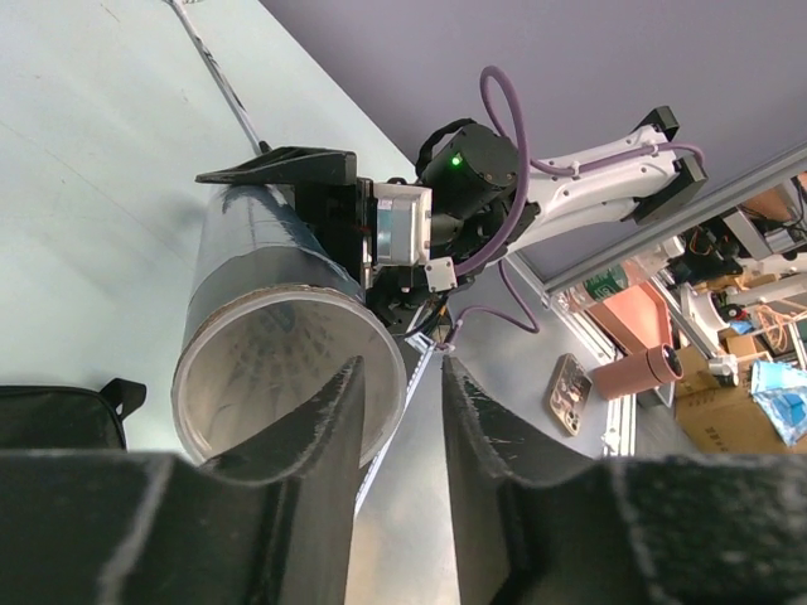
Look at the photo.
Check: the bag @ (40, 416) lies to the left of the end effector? yes
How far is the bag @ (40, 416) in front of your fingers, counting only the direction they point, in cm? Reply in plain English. Moving straight along its axis, the tool tip reaches the level of the bag @ (40, 416) after 8.0 cm.
